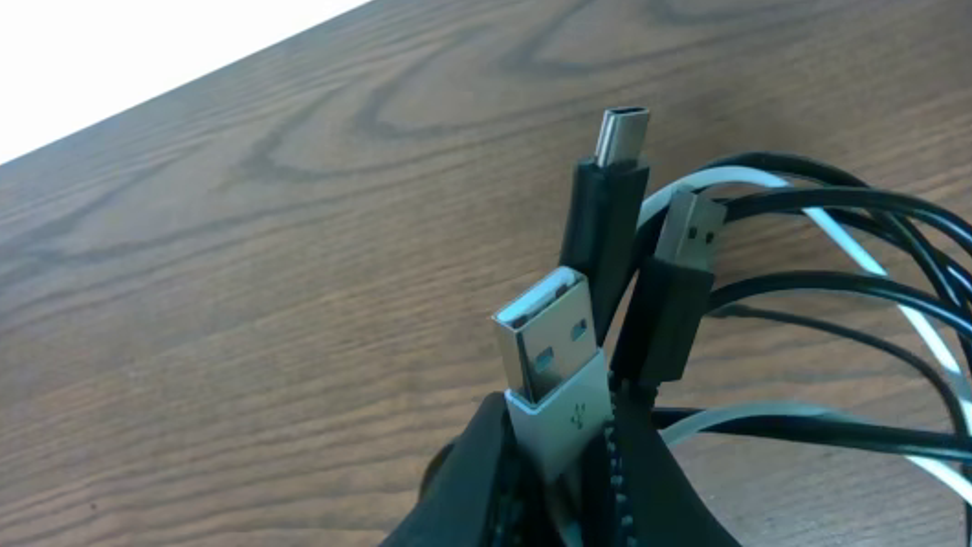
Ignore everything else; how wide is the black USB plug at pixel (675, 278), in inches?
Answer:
About 0.5 in across.
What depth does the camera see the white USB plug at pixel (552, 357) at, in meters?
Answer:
0.076 m from the camera.
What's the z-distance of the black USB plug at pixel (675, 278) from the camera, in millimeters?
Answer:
Depth: 104 mm.
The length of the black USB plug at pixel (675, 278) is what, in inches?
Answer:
Probably 1.4 in.
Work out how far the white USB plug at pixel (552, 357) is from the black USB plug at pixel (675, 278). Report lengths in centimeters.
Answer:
Around 3.5 cm, point to point.
